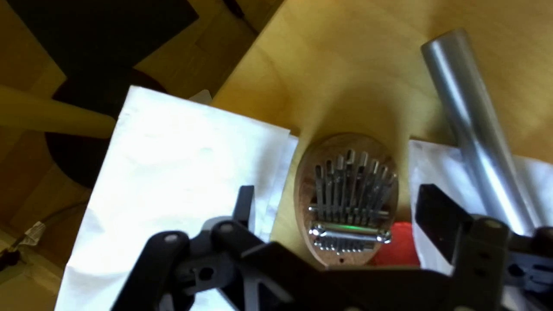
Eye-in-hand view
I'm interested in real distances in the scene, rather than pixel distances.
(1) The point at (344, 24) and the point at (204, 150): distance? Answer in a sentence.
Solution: It's about 102 mm.
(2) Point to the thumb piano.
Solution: (349, 203)
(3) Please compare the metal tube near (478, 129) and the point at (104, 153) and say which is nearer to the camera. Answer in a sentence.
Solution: The closer one is the metal tube near (478, 129).
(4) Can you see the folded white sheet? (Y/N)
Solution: Y
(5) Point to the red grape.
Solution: I can't find the red grape in this picture.
